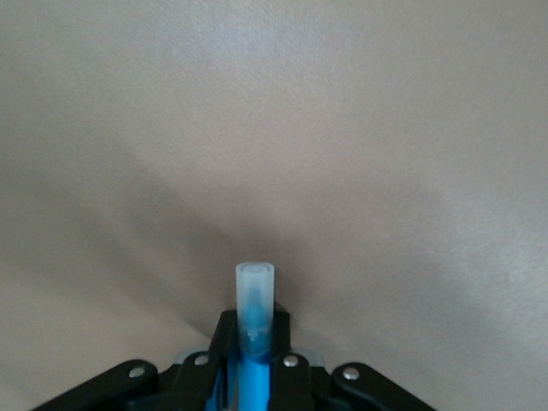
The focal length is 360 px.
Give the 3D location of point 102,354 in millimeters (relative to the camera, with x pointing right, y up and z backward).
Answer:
(-81, -70, -170)

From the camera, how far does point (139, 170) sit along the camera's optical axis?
0.152m

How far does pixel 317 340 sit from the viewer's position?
0.160 metres

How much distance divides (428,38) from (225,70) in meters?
0.078

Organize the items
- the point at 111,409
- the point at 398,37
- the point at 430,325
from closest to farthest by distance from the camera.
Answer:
the point at 111,409
the point at 398,37
the point at 430,325

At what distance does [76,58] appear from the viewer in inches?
5.71

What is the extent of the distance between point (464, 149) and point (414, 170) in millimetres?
21

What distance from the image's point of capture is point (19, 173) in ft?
0.513

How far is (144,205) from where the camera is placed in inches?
6.08

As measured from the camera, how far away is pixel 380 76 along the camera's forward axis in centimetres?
13.7

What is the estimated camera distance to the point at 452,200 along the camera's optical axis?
0.473 ft

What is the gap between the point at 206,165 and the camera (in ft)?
0.489

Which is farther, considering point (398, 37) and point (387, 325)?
point (387, 325)

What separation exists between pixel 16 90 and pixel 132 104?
0.049 meters

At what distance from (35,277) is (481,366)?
8.04 inches

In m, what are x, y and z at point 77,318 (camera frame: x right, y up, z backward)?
(-0.091, -0.052, -0.168)

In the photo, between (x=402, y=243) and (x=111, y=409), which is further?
(x=402, y=243)

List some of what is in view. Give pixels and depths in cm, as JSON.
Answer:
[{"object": "blue marker", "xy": [255, 389], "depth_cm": 14.4}]
